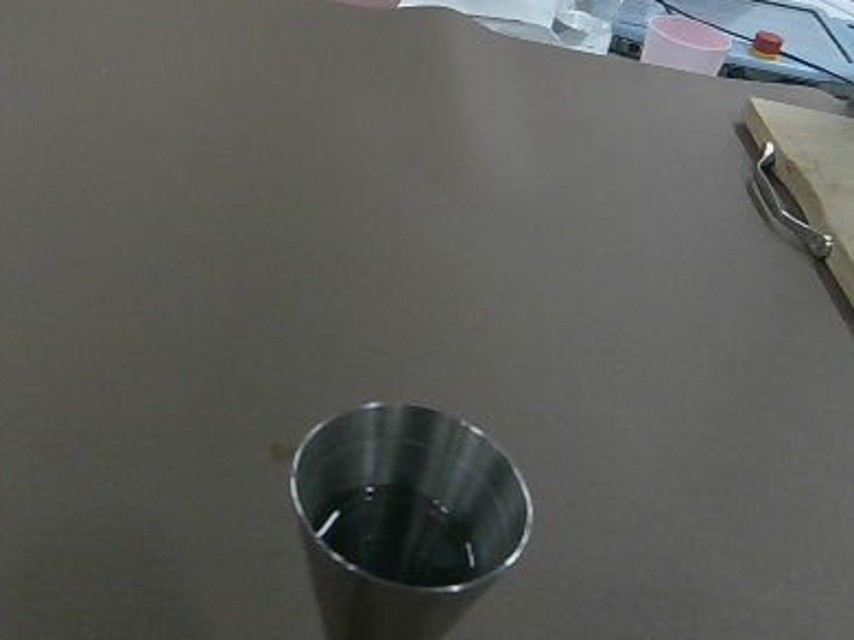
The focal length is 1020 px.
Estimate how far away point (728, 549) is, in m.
0.359
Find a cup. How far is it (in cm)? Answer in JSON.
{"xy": [682, 42], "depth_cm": 88.6}
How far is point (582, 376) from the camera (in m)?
0.426
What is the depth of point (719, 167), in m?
0.628
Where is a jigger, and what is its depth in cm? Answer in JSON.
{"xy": [416, 512], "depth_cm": 21.9}
